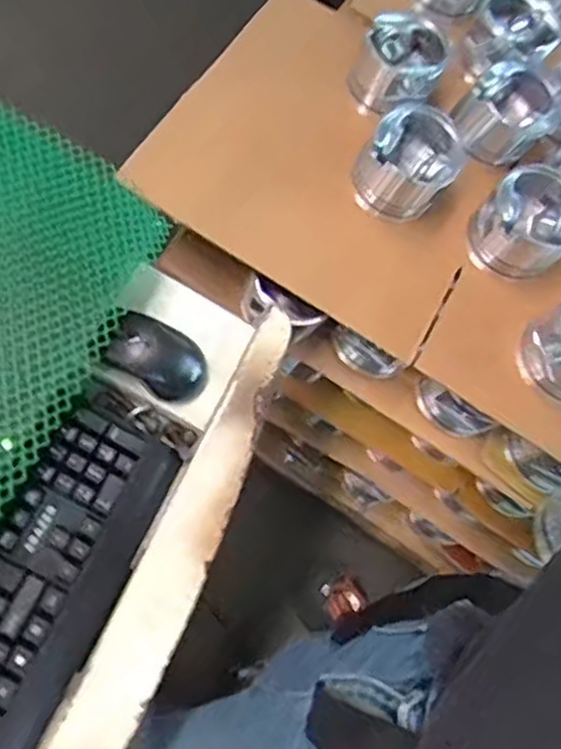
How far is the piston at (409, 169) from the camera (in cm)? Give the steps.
Edges: (445, 113), (370, 212)
Actual size ≈ 15.1 cm
Apparent size = √((445 - 370)² + (212 - 113)²) = 124 px
Focal length ≈ 730 px
Distance from the camera = focal length × actual size / apparent size = 730 × 15.1 / 124 = 88.9 cm
